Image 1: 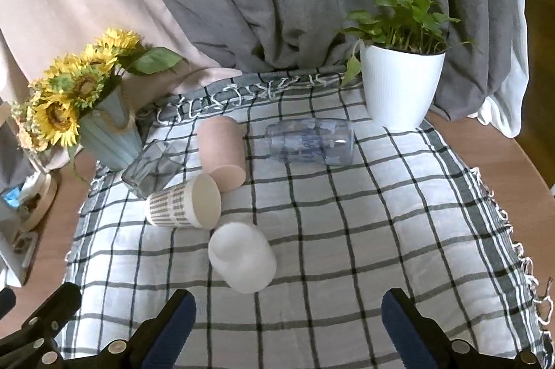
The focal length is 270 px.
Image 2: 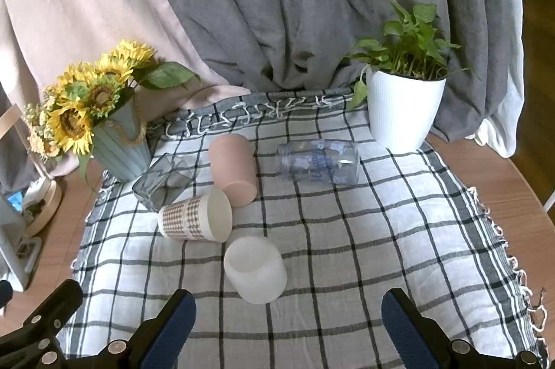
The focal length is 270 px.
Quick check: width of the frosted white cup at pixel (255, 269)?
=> I'd put it at 63 millimeters.
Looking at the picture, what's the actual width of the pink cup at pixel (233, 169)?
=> Looks like 67 millimeters.
